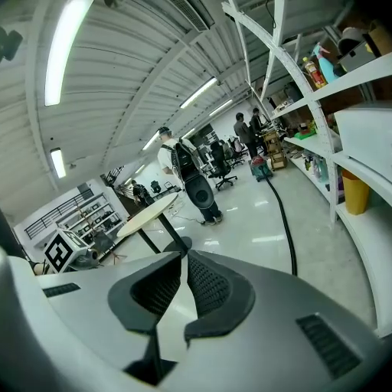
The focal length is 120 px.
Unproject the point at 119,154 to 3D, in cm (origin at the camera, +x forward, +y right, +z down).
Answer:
(378.8, -294.1, -160.0)

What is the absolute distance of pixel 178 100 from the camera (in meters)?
3.02

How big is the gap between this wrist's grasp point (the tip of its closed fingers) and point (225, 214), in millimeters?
1948

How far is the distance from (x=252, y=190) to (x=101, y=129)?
3.73m

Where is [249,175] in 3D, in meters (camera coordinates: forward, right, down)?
(2.972, 1.457, -0.537)

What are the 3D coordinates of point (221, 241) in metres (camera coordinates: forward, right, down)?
(1.454, 0.329, 0.583)

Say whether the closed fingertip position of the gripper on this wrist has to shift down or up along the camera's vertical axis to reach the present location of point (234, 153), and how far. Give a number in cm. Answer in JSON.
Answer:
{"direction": "up", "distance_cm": 171.1}

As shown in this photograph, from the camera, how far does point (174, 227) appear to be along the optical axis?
2531 millimetres

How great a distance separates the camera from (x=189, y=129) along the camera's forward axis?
574.2cm

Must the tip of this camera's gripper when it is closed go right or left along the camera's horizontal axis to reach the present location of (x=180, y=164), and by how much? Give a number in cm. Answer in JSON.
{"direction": "left", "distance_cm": 17.7}

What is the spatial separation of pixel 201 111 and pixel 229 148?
99.90 inches

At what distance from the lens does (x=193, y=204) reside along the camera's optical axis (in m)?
3.24

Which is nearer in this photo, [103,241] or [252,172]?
[103,241]

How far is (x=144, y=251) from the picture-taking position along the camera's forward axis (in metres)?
2.14

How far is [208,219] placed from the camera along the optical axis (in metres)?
1.86

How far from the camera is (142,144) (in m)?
4.27

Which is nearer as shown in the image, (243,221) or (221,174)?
(243,221)

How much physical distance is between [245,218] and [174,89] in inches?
137.97

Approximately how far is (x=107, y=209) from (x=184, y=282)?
3.83m

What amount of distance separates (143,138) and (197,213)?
12.225ft

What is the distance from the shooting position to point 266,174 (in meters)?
2.25

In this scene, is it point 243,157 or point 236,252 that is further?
point 243,157

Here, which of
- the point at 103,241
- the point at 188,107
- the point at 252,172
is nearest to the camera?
the point at 103,241

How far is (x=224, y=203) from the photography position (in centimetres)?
232.9

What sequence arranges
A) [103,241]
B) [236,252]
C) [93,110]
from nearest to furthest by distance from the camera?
[236,252], [93,110], [103,241]

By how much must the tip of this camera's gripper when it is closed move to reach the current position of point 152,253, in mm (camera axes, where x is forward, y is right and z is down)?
(1848, -791, 1032)

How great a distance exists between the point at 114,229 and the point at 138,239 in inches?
47.26
